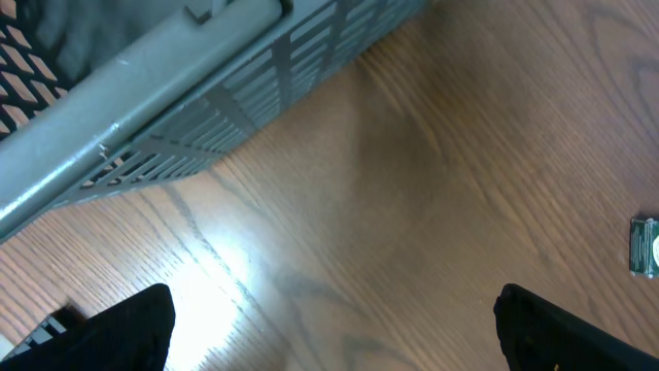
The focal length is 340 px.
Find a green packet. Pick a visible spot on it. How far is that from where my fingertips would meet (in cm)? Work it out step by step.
Where the fingertips would meet: at (328, 305), depth ≈ 9.5 cm
Green packet: at (644, 240), depth ≈ 37.0 cm
Ahead = object depth - fingertip depth = 37.0 - 9.5 = 27.5 cm
Right of the fingertips ≈ 35.0 cm
Down from the fingertips ≈ 2.7 cm
Distance = √(ahead² + right² + down²) = √(27.5² + 35.0² + 2.7²) = 44.6 cm
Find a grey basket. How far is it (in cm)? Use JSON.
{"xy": [151, 117], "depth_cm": 11.9}
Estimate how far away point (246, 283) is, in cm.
34.8
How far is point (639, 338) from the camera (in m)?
0.385
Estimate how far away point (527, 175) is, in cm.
37.7
